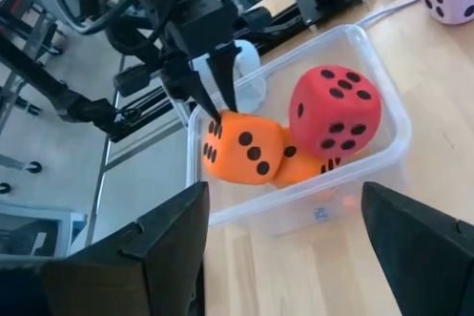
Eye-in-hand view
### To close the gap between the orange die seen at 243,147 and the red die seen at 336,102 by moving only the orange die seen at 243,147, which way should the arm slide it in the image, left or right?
Right.

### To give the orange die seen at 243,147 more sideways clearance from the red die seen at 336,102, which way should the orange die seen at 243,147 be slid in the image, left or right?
Left.

